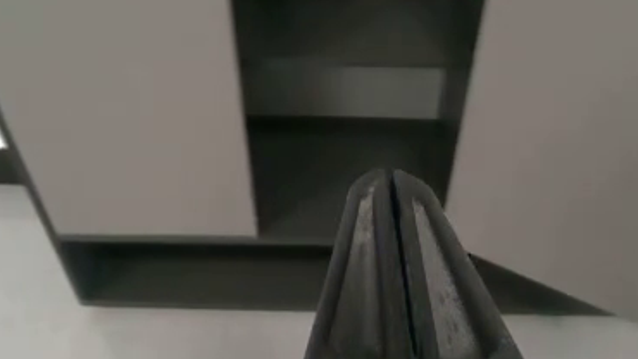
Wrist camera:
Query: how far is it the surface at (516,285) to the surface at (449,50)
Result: 28.4 cm.
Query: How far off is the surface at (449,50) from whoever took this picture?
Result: 46.6 cm.
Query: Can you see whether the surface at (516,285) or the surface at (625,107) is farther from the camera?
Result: The surface at (516,285).
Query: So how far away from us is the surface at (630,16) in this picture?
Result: 32.8 cm.
